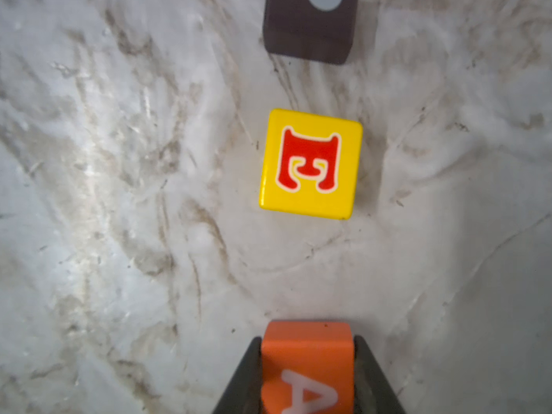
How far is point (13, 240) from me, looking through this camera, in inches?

4.0 inches or so.

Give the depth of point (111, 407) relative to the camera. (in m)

Maybe 0.104 meters.

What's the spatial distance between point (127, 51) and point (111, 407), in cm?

Around 11.8 centimeters, point to point.

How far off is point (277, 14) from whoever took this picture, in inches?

3.2 inches.

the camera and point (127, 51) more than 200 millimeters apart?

nope

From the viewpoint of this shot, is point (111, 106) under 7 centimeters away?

nope

